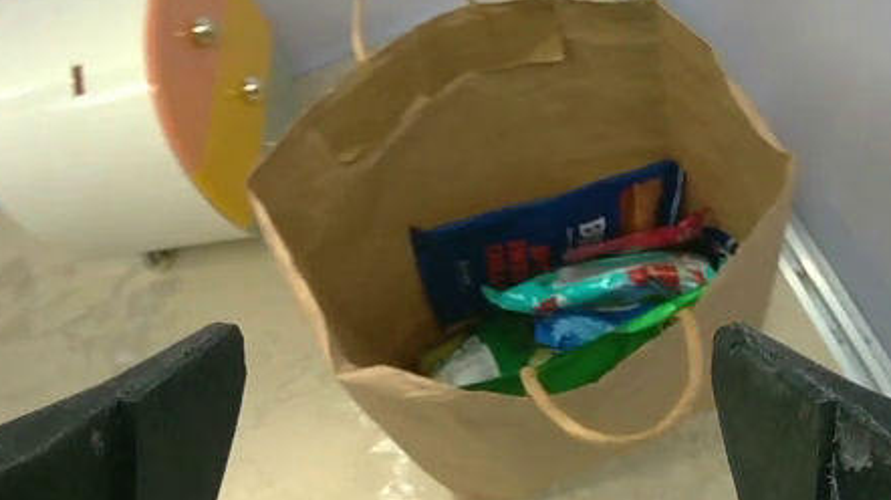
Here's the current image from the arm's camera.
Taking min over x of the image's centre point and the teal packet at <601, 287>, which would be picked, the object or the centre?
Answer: the centre
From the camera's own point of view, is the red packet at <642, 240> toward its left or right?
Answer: right
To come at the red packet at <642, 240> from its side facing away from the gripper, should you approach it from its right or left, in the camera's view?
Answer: right
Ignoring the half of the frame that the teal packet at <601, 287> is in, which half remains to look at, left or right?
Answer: left
